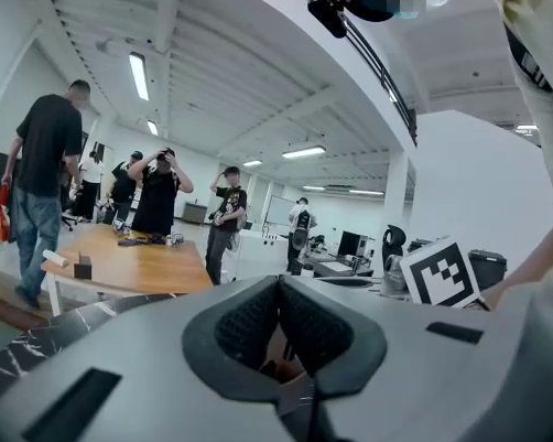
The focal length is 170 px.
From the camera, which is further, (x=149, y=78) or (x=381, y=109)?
(x=149, y=78)

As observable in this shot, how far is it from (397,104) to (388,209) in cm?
204.5

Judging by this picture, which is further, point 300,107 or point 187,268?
point 300,107

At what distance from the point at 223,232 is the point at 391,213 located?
8.324ft

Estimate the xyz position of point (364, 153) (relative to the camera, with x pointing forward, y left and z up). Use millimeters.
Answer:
(3218, -1953, 1445)

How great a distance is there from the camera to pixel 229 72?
1.658 metres

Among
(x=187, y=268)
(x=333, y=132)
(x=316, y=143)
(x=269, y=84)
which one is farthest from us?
(x=316, y=143)

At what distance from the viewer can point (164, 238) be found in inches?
59.11

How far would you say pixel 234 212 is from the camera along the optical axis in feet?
7.222

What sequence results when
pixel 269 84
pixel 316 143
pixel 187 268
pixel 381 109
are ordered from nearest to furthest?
pixel 187 268
pixel 381 109
pixel 269 84
pixel 316 143

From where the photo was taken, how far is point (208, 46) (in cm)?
122.1

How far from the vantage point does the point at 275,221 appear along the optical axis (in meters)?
5.857

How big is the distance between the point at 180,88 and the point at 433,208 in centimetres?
507.9

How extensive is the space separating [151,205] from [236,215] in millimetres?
1035

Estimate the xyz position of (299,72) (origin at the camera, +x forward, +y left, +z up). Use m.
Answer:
(1.479, -0.266, 1.734)

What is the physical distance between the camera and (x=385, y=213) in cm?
235.1

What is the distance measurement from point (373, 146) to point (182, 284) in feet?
11.621

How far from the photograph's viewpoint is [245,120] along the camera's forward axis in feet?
10.000

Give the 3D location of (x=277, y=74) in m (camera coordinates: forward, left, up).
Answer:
(1.587, -0.001, 1.806)

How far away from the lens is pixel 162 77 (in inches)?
70.29

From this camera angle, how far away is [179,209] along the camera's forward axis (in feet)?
18.511

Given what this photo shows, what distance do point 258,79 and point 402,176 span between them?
2630mm

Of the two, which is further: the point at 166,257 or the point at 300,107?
the point at 300,107
